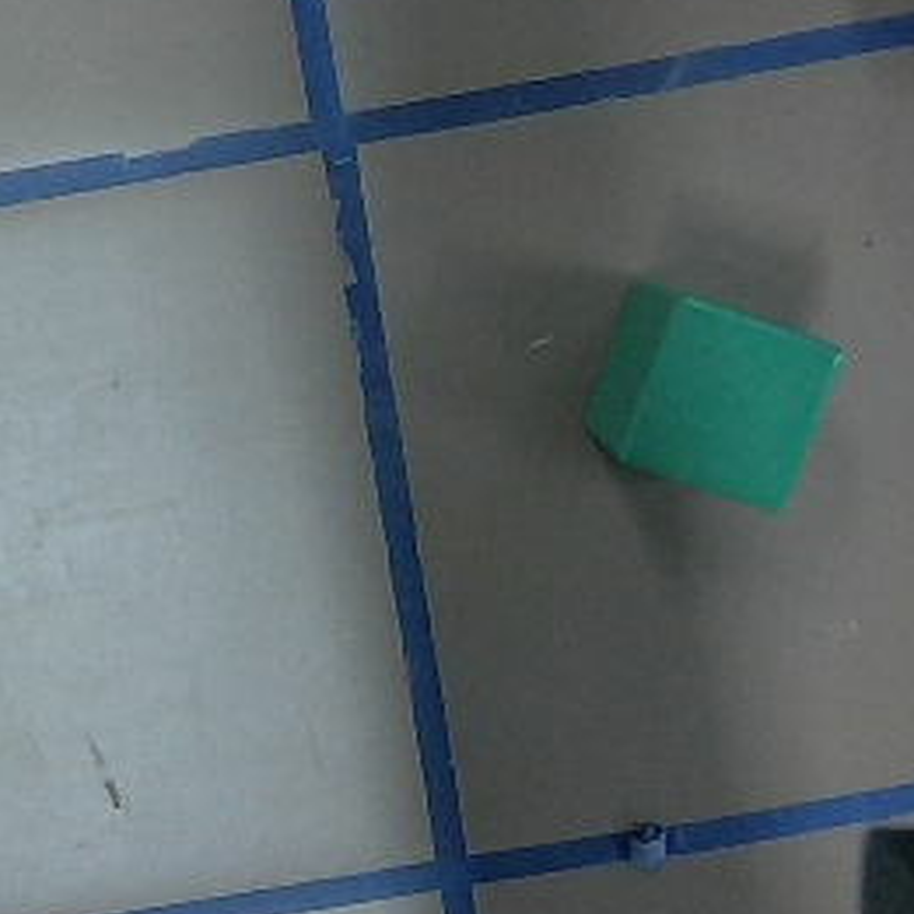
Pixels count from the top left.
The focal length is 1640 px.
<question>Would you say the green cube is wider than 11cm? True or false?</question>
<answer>false</answer>
